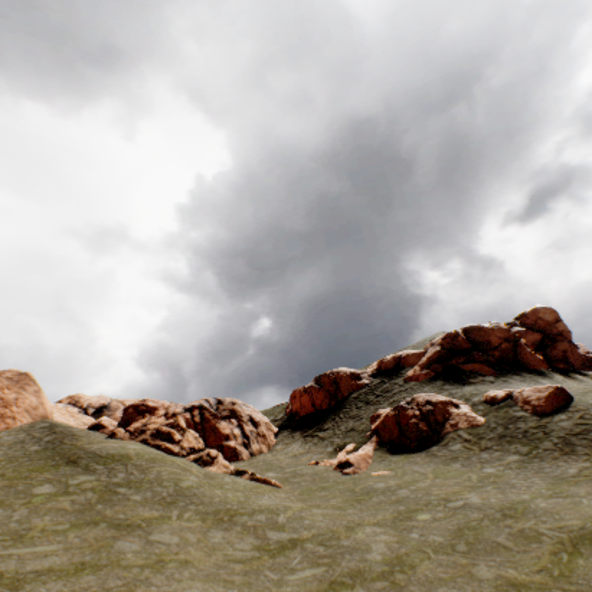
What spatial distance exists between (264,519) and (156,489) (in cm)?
509

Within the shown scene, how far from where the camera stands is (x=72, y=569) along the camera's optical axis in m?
12.2

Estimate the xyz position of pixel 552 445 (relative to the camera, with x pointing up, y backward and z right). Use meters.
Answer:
(-7.89, -22.59, 13.19)

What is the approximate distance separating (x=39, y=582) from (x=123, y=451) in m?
12.1

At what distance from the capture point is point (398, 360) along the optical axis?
4174 cm

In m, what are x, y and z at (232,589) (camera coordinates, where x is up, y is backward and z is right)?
(-8.09, -11.78, -1.72)

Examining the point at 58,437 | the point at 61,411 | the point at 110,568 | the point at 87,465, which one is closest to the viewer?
the point at 110,568

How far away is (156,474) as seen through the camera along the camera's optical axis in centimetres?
2070

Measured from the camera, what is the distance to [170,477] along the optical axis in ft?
67.2

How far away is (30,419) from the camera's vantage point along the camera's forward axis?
3234cm

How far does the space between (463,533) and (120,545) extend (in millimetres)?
11506

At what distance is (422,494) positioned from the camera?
65.2 ft

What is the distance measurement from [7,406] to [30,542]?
20.8 metres

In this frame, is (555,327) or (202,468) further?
(555,327)

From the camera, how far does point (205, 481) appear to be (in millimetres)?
21038

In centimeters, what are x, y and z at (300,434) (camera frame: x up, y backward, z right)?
(-1198, -3768, 40)

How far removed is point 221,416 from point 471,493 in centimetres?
2137

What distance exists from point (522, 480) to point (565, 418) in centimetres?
684

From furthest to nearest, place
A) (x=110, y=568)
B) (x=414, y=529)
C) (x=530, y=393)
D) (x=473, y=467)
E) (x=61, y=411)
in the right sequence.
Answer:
(x=61, y=411), (x=530, y=393), (x=473, y=467), (x=414, y=529), (x=110, y=568)

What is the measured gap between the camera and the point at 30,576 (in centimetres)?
1166

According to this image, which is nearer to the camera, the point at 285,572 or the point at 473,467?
the point at 285,572

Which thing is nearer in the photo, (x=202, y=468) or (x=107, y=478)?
(x=107, y=478)

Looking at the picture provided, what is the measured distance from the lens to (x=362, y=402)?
38385mm
